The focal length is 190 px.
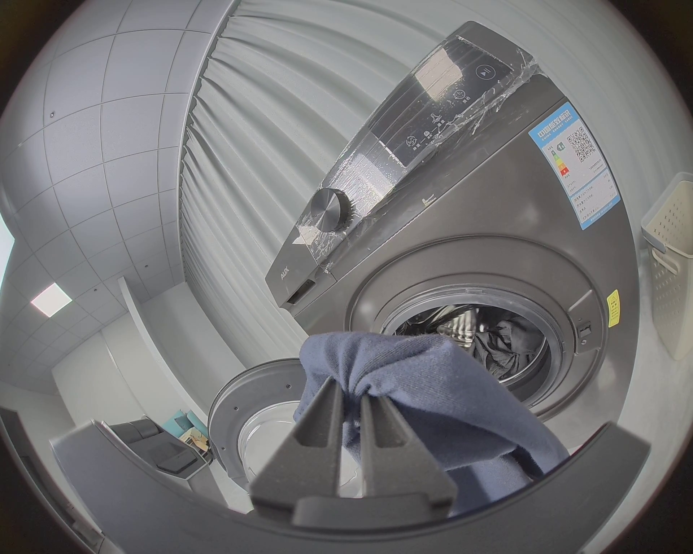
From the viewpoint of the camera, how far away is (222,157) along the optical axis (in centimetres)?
106.6

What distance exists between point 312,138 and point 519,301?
0.918 m

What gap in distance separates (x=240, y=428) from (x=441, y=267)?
482 mm

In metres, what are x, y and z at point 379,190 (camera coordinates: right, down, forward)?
(0.036, -0.095, 0.195)

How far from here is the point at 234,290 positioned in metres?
1.821

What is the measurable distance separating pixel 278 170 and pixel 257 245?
0.555 metres

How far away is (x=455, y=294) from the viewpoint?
0.214 metres

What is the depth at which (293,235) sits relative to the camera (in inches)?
12.48

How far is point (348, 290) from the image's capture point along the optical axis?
301 mm

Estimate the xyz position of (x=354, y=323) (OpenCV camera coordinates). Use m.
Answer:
(0.014, 0.088, 0.345)

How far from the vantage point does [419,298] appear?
24.5 cm

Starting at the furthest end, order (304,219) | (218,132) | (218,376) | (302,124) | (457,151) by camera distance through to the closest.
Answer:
1. (218,376)
2. (218,132)
3. (302,124)
4. (304,219)
5. (457,151)

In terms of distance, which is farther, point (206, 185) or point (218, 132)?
point (206, 185)

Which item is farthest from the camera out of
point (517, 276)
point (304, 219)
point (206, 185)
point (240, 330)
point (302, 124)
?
point (240, 330)

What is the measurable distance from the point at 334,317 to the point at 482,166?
0.324 meters

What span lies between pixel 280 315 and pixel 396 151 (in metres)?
1.493

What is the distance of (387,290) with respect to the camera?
0.274 m

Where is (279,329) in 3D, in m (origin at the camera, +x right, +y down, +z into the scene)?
(-0.601, 0.468, 1.583)

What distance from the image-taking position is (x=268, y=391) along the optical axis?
318 millimetres

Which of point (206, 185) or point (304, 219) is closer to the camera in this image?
point (304, 219)

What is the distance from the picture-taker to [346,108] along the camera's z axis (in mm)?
588

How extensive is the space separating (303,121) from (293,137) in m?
0.087

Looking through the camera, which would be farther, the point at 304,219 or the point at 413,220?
the point at 304,219
